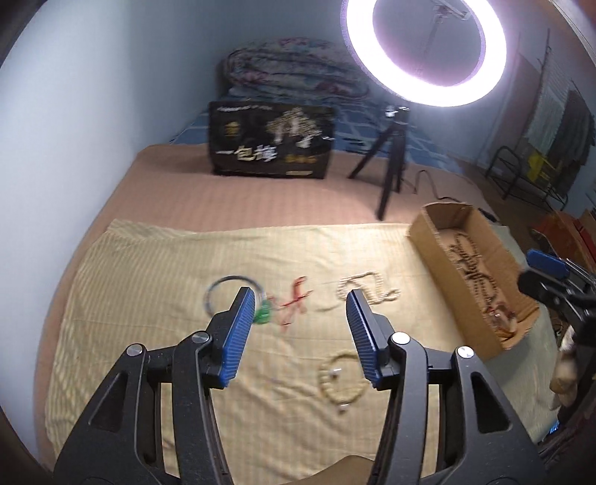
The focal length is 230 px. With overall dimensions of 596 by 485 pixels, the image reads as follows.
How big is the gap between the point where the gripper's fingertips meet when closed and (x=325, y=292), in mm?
161

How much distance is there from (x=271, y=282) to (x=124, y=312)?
7.94 inches

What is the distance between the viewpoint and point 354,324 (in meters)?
0.10

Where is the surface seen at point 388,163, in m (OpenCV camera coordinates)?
(0.158, -0.126, 0.369)

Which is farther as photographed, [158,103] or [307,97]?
[307,97]

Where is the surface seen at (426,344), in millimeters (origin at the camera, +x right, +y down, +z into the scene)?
(165, 140, 237)

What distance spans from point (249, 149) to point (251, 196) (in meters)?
0.09

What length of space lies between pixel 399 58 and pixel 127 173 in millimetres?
581

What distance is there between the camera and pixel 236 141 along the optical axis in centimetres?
39.1

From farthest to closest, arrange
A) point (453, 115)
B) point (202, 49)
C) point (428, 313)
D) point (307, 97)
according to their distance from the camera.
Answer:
point (453, 115), point (307, 97), point (202, 49), point (428, 313)

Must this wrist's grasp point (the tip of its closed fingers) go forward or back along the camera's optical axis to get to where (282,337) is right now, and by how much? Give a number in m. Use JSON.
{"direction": "forward", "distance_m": 0.107}

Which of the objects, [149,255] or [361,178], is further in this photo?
[361,178]

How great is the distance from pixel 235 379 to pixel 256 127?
1.279ft

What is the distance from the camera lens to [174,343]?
21.1 centimetres

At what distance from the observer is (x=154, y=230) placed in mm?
311

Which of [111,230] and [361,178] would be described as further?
[361,178]

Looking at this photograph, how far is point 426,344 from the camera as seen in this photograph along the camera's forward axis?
0.779ft

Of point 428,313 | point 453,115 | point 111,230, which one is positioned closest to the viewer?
point 428,313

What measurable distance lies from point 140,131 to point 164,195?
24.0cm

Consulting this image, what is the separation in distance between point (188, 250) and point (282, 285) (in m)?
0.14

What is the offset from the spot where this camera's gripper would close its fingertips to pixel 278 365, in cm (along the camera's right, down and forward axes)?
(-2.0, 10.3, 8.5)

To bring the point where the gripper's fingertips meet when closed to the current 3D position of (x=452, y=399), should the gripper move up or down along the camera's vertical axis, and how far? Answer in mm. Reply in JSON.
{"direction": "down", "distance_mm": 19}

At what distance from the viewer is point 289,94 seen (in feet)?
3.12

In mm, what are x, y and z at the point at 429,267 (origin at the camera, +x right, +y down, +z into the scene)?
(205, 50, 315)

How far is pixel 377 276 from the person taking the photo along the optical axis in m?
0.31

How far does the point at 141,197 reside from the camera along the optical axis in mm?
361

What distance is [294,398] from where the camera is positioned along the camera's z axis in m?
0.19
